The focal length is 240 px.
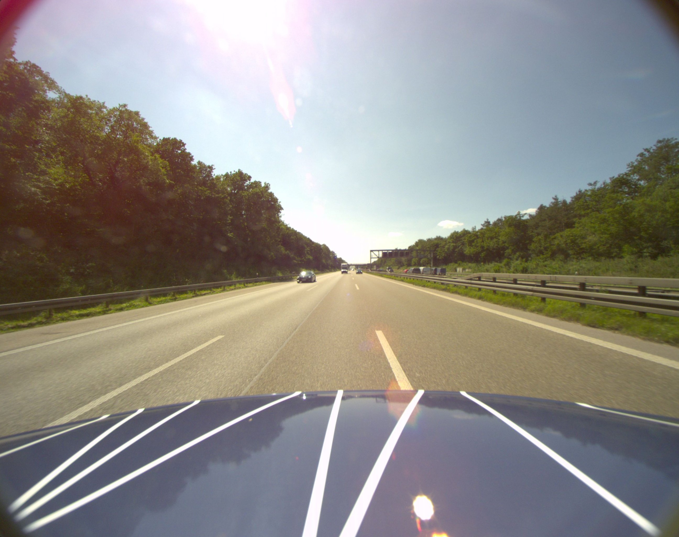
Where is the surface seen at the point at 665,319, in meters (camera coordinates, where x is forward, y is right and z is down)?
(4.60, 6.26, 0.93)

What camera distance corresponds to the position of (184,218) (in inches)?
961

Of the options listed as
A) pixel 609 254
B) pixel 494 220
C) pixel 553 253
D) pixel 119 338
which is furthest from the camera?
pixel 494 220

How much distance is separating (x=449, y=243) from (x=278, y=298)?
71562 mm

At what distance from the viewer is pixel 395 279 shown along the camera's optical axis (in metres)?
29.3

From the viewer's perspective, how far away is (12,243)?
13208 mm

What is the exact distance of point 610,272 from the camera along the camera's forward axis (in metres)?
26.4

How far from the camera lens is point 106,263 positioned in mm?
16493

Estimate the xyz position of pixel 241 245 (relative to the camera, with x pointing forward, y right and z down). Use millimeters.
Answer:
(35652, -14911, -3868)

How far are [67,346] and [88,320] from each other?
4.59 meters

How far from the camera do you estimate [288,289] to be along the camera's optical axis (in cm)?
1975

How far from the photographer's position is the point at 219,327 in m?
7.24

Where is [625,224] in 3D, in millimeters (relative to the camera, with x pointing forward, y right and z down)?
(28967, 34593, -5647)

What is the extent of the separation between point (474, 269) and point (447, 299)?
165 feet

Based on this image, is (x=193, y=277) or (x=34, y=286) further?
(x=193, y=277)

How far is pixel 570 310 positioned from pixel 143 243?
27.8m

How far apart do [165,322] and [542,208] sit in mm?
67933

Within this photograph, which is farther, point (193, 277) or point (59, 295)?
point (193, 277)

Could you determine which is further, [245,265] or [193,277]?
[245,265]

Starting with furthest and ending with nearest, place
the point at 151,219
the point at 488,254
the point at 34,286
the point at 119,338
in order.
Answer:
the point at 488,254 > the point at 151,219 > the point at 34,286 > the point at 119,338

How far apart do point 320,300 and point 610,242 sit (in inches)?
1636

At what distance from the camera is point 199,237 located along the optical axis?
1102 inches

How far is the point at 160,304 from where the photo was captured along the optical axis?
1264 cm
